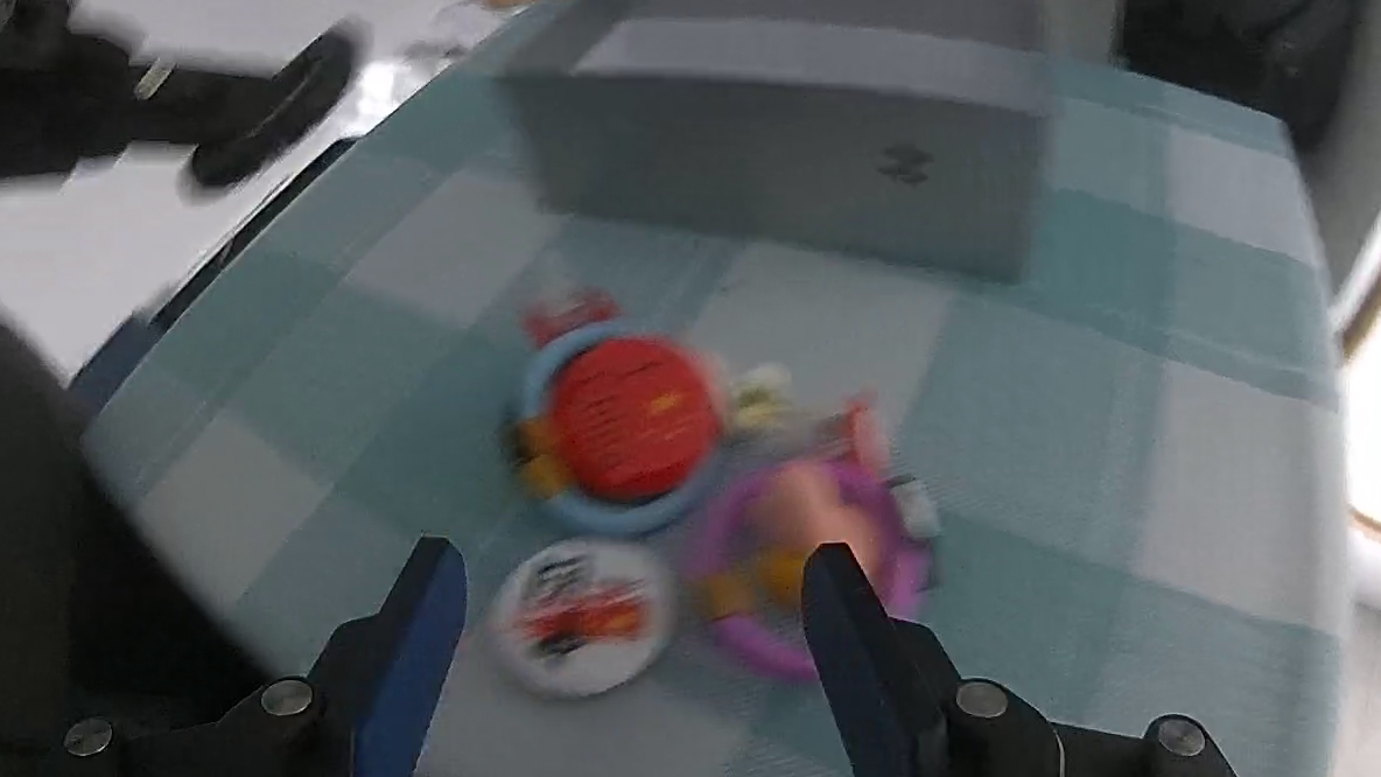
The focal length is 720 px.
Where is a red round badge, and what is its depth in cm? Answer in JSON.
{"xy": [632, 408], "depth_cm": 18.1}
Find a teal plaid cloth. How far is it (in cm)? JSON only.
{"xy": [1119, 425], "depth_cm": 16.7}
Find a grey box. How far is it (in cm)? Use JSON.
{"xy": [860, 114], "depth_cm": 18.7}
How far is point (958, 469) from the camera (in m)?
0.172
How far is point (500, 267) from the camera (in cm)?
25.8
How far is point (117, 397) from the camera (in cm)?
26.1
